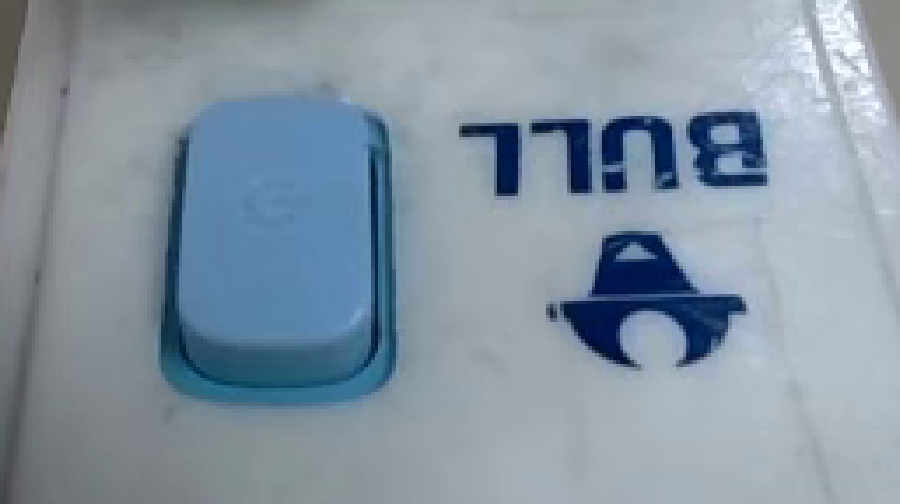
The blue switch at (274, 320) measures 0.012m across.
